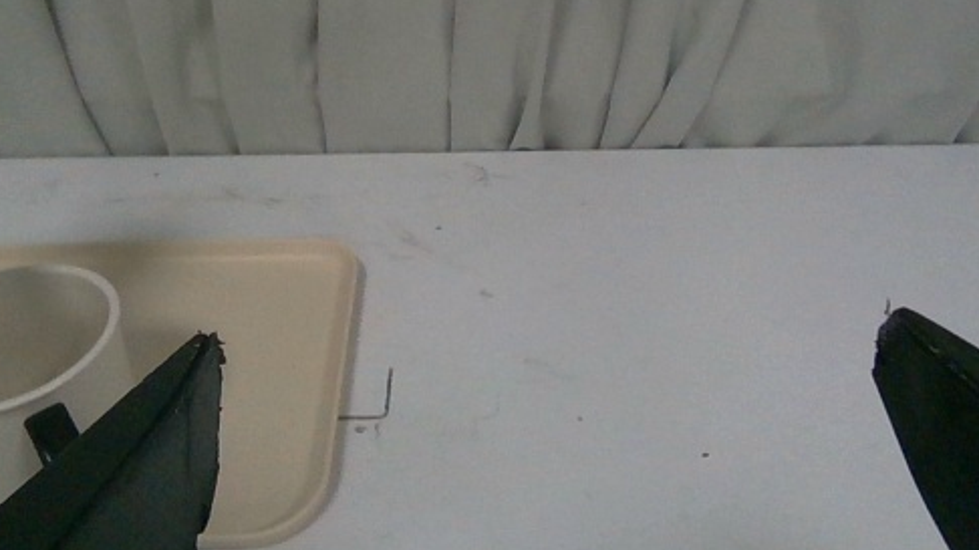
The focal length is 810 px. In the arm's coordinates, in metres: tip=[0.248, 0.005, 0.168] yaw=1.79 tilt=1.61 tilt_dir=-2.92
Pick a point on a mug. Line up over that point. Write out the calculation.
Mug: pixel (41, 345)
Where the gripper would land: below the picture
Gap right in the picture: about -0.224 m
Gap up in the picture: about 0.240 m
Picture right, in the arm's axes = (cos(yaw), sin(yaw)) = (cos(1.79), sin(1.79)) = (-0.217, 0.976)
Picture up, in the arm's axes = (-sin(yaw), cos(yaw)) = (-0.976, -0.217)
Move = gap right * picture right + gap up * picture up = -0.224 * (-0.217, 0.976) + 0.240 * (-0.976, -0.217) = (-0.186, -0.271) m
Goal = tip + move = (0.248, 0.005) + (-0.186, -0.271) = (0.062, -0.266) m
Length of the move = sqrt((-0.186)^2 + (-0.271)^2) = 0.329 m
Lined up before the move (within 0.02 m)? 0.329 >= 0.02, so no
